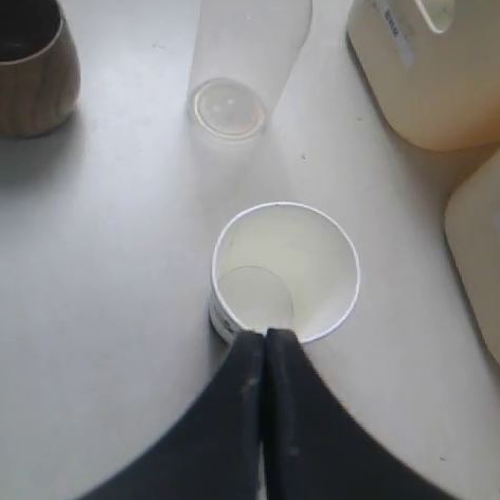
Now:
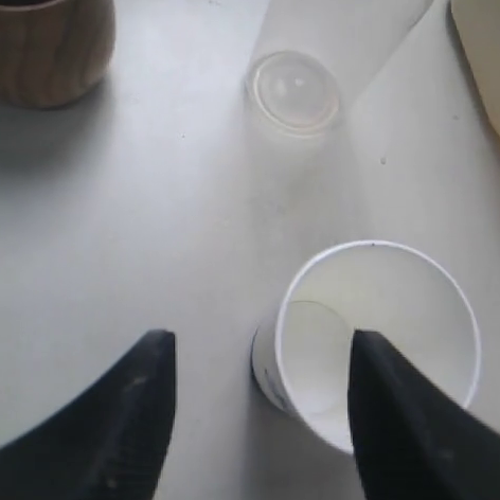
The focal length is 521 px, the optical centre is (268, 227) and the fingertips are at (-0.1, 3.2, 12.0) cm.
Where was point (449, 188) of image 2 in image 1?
[357, 173]
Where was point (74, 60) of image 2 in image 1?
[51, 97]
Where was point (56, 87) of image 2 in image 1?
[38, 120]
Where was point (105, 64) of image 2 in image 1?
[75, 98]
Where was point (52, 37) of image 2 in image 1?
[34, 81]
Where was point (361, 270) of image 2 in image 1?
[277, 229]
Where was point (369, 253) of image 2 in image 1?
[275, 213]
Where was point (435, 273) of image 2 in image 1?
[324, 222]
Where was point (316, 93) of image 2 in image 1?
[245, 108]
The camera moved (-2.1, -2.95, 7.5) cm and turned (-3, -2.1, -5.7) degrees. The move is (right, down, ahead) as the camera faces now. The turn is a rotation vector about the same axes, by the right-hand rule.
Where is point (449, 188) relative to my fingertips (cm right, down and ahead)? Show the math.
In image 1: (357, 173)
Lens distortion: small
Without the rotation = (357, 173) rotated by (3, 2.1, 5.7) degrees = (384, 155)
Disparity in x = 384 − 449 = -65 px
Pixels from centre = 384 − 268 = 116 px
Depth = (focal length × move right − pixels from centre × move ahead) / disparity = (521 × (-2.1) − 116 × 7.5) / (-65) = (-1094.1 − 870) / (-65) = -1964.1 / (-65) = 30.2 cm
Right of the camera = (x − centre x) × depth / focal length = (449 − 268) × 30.2 / 521 = 10.5 cm
Down from the camera = (y − centre y) × depth / focal length = (188 − 227) × 30.2 / 521 = -2.3 cm
Offset = (right, down, depth) − fingertips = (10.5, -2.3, 30.2) − (-0.1, 3.2, 12.0) = (10.6, -5.5, 18.2) cm
Is that point where the fingertips would close? no
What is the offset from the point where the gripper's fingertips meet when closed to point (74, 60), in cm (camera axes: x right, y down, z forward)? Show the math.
In image 1: (51, 97)
Lens distortion: small, but the point shifts too little to triangulate reliably
Depth ≈ 22.4 cm
Right of the camera = (x − centre x) × depth / focal length = (74 − 268) × 22.4 / 521 = -8.3 cm
Down from the camera = (y − centre y) × depth / focal length = (60 − 227) × 22.4 / 521 = -7.2 cm
Offset = (right, down, depth) − fingertips = (-8.3, -7.2, 22.4) − (-0.1, 3.2, 12.0) = (-8.2, -10.4, 10.4) cm
Is that point where the fingertips would close? no
